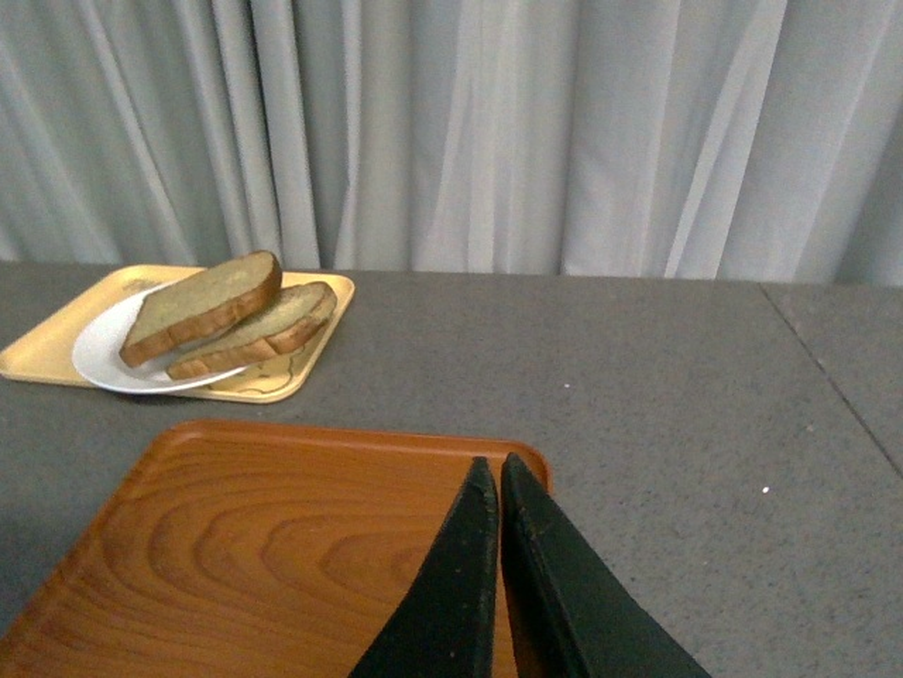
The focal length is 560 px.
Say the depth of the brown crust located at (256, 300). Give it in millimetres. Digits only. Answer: 483
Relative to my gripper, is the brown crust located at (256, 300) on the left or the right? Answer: left
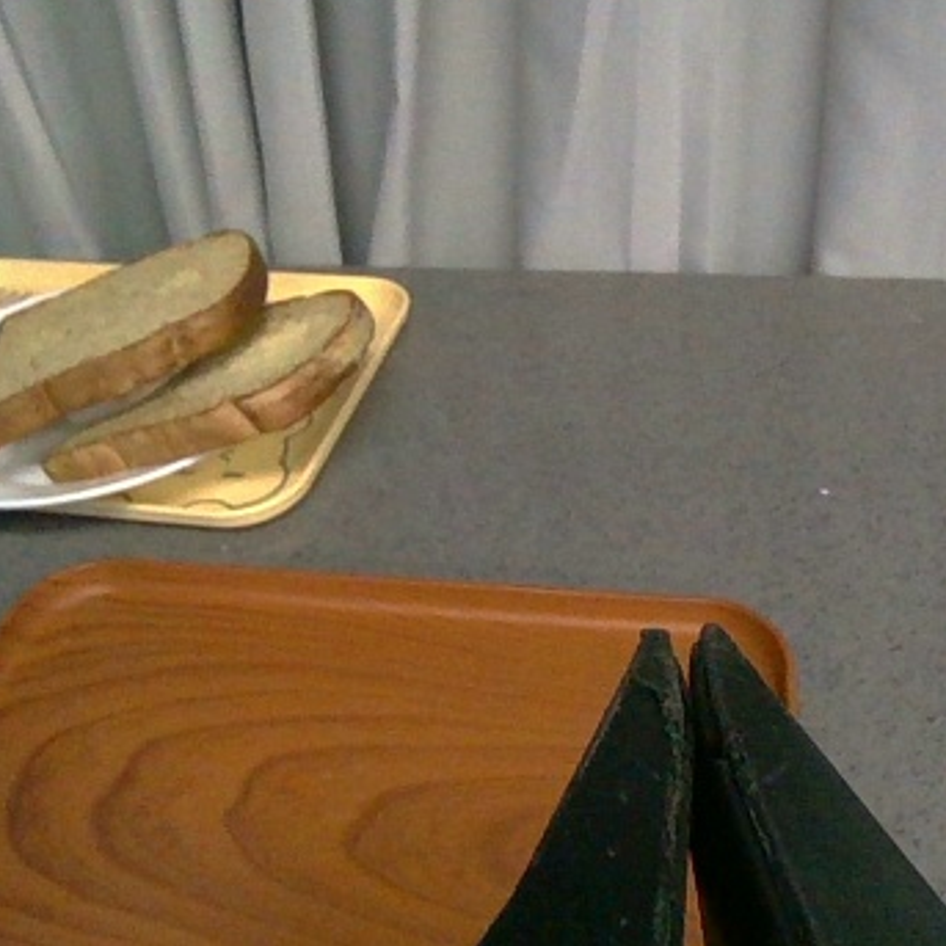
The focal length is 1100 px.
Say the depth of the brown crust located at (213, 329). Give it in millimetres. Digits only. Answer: 484
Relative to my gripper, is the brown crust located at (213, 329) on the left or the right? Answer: left
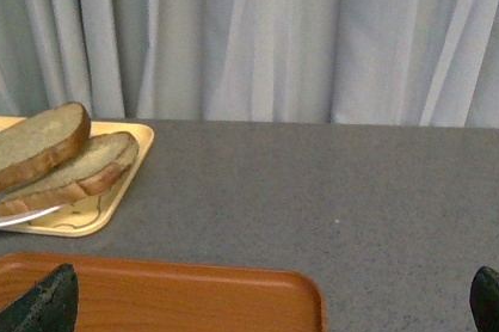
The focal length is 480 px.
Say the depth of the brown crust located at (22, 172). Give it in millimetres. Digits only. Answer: 465
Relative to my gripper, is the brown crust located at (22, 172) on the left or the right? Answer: left
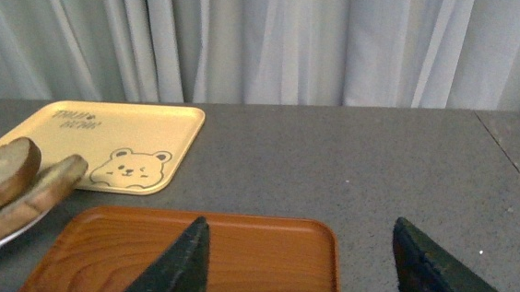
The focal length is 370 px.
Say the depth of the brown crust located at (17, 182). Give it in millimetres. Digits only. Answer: 378
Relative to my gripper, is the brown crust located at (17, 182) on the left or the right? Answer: left
